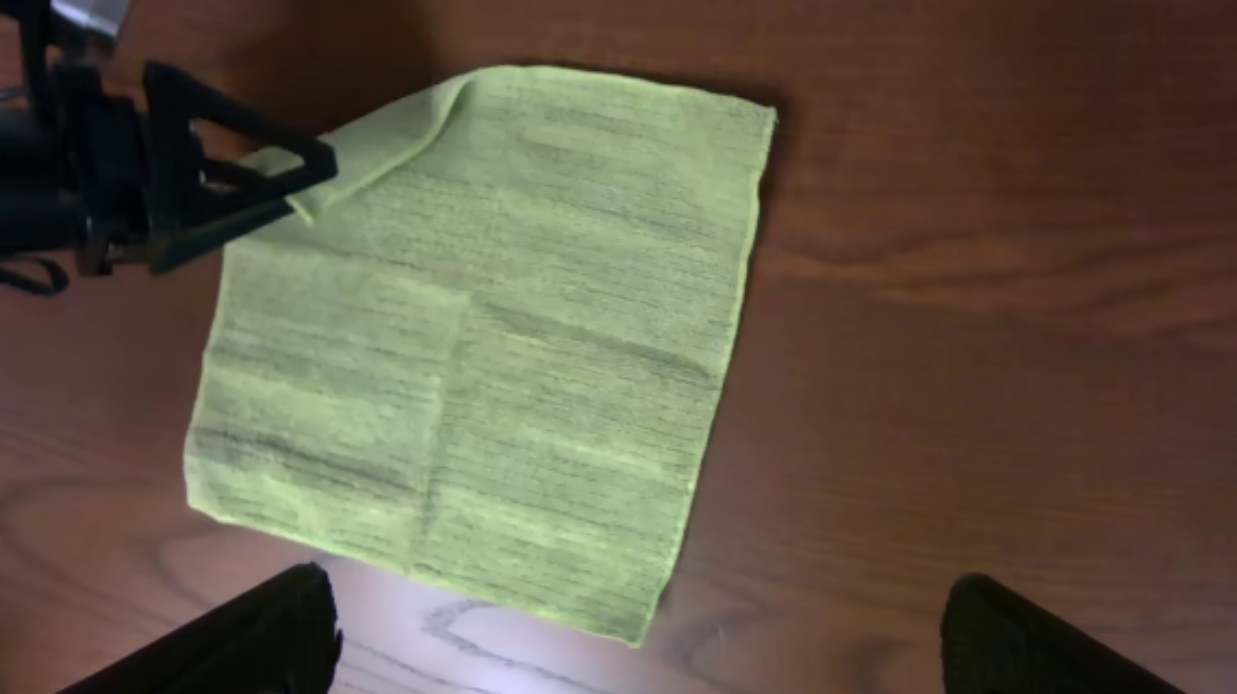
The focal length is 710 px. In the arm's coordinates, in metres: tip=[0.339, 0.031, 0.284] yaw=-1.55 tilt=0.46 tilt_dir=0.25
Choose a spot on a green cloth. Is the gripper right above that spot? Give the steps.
Green cloth: pixel (474, 332)
Going straight down, the gripper lands at: (694, 438)
Error right in the image ≈ -0.126 m
Error up in the image ≈ 0.058 m
Image right, in the arm's axes = (cos(yaw), sin(yaw)) = (cos(-1.55), sin(-1.55)) = (0.021, -1.000)
Image up, in the arm's axes = (-sin(yaw), cos(yaw)) = (1.000, 0.021)
Move = error right · image right + error up · image up = -0.126 · (0.021, -1.000) + 0.058 · (1.000, 0.021) = (0.055, 0.127) m
Target = tip + move = (0.339, 0.031) + (0.055, 0.127) = (0.394, 0.158) m
Length of the move = √(0.055² + 0.127²) = 0.138 m
Lined up (within 0.02 m)? 0.138 ≥ 0.02, so no
